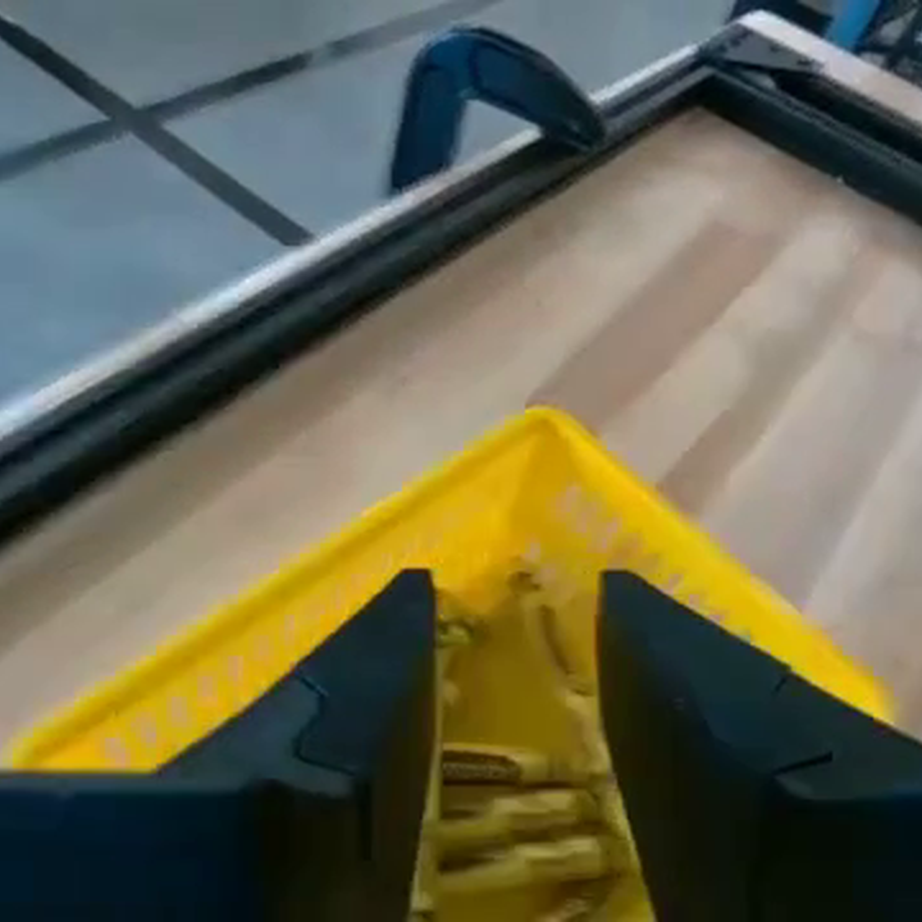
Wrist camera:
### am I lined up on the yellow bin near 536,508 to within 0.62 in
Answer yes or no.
No.

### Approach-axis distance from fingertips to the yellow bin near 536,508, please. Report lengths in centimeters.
11.8

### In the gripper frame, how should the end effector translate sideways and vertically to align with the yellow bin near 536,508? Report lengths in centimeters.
right by 1.4 / down by 3.5

